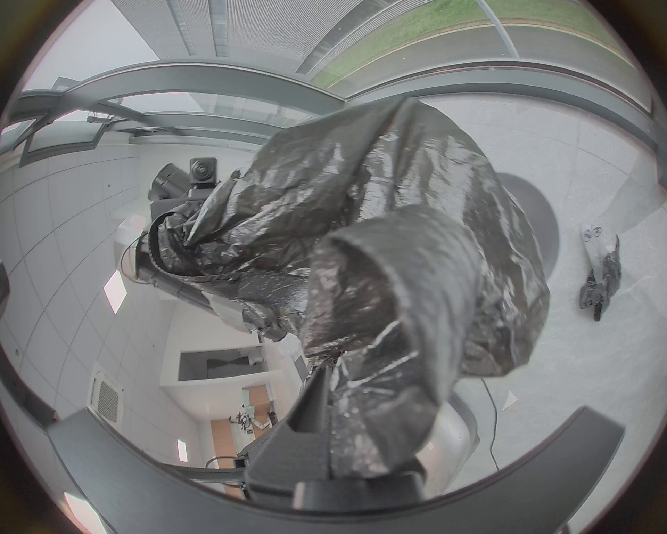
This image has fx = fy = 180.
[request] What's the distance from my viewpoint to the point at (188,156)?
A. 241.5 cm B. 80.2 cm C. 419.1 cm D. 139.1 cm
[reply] A
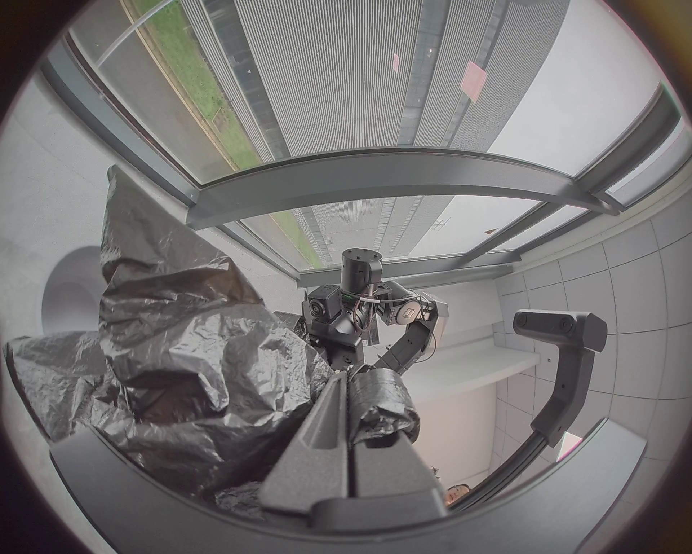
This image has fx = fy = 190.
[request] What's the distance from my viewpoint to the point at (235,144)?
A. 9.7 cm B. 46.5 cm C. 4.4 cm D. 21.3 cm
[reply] B
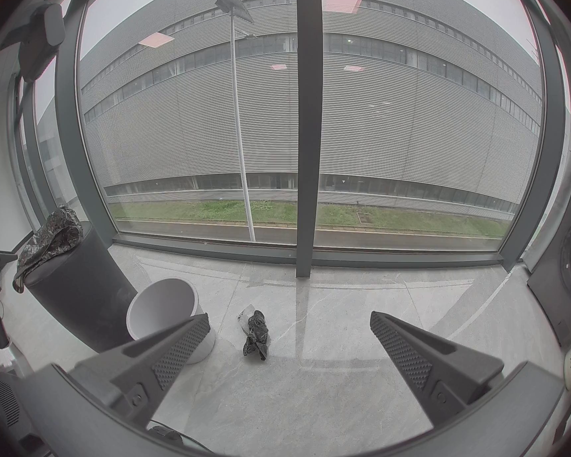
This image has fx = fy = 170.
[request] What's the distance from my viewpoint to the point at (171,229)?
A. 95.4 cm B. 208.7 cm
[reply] A
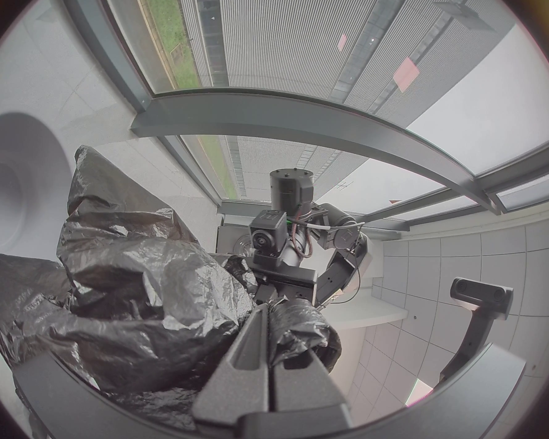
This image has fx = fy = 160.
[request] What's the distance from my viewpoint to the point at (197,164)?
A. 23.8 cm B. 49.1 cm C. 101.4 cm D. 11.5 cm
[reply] C
